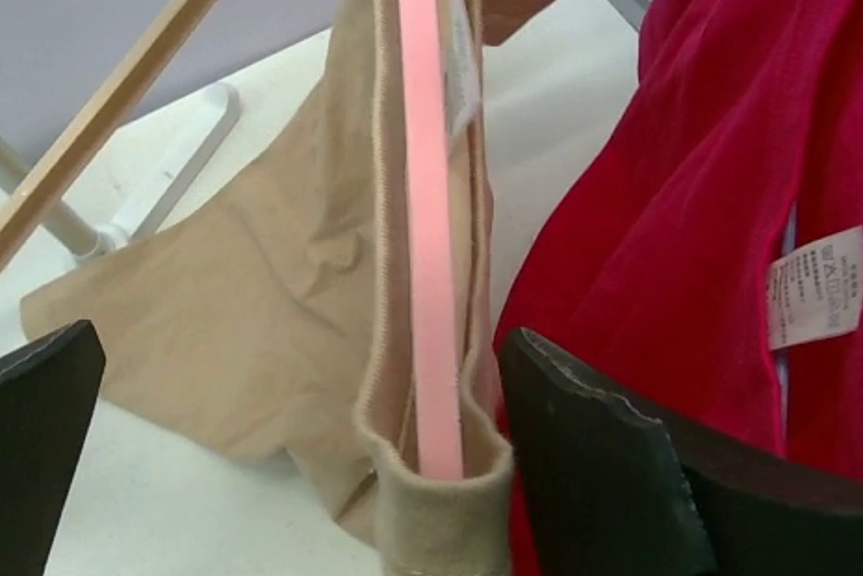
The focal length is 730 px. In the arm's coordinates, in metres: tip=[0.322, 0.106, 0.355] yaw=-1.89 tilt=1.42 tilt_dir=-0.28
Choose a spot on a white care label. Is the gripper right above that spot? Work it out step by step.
White care label: at (817, 283)
Where the gripper would land: (483, 570)
Offset right in the image ≈ 0.115 m
Offset up in the image ≈ 0.025 m
Image right, in the arm's axes = (cos(yaw), sin(yaw)) = (cos(-1.89), sin(-1.89)) = (-0.314, -0.949)
Image up, in the arm's axes = (-sin(yaw), cos(yaw)) = (0.949, -0.314)
Move = offset right × image right + offset up × image up = 0.115 × (-0.314, -0.949) + 0.025 × (0.949, -0.314) = (-0.012, -0.117) m
Goal = tip + move = (0.322, 0.106) + (-0.012, -0.117) = (0.310, -0.011) m
Length of the move = √((-0.012)² + (-0.117)²) = 0.118 m
Lined up (within 0.02 m)? 0.118 ≥ 0.02, so no
